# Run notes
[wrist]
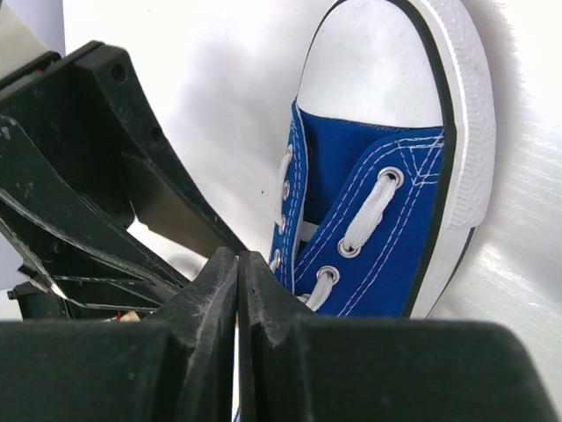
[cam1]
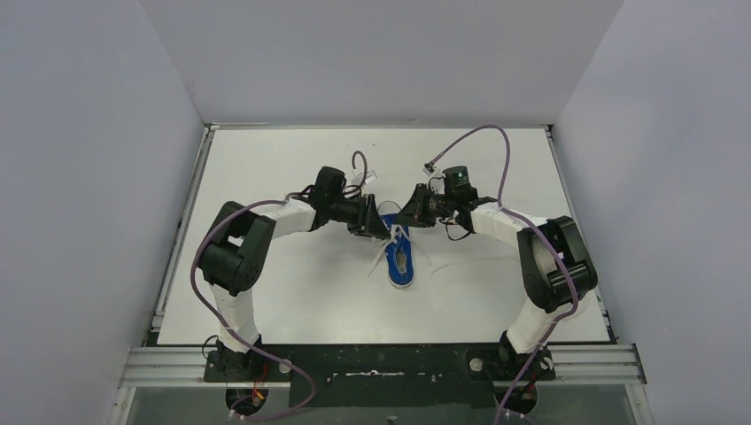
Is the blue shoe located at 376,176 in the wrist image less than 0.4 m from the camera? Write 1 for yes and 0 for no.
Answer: 1
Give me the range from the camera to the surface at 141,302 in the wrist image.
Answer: 0.179 m
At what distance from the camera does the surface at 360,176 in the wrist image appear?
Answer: 0.158 m
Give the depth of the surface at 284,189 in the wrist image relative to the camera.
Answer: 0.181 m
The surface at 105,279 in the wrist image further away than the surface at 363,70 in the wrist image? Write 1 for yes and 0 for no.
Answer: 1
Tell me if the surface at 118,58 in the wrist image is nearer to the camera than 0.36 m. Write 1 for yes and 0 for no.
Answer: 1
